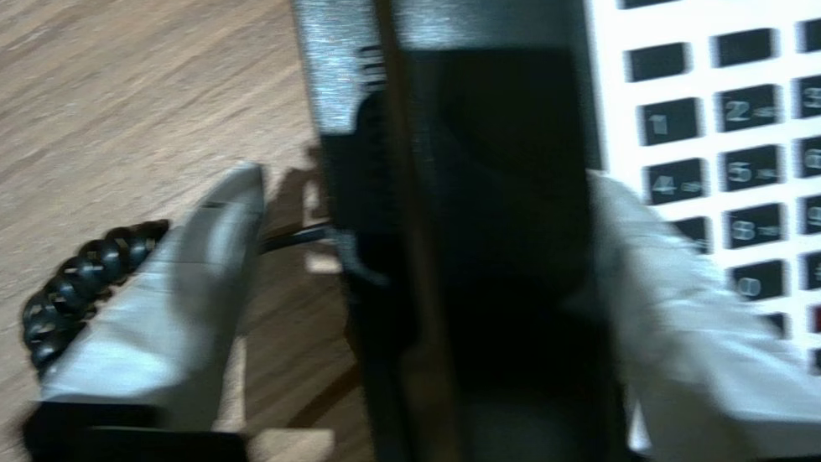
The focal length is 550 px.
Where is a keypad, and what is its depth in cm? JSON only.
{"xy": [746, 121], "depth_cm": 14.0}
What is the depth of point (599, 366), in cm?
9.3
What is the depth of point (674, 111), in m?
0.139
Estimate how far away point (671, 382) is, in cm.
6.3
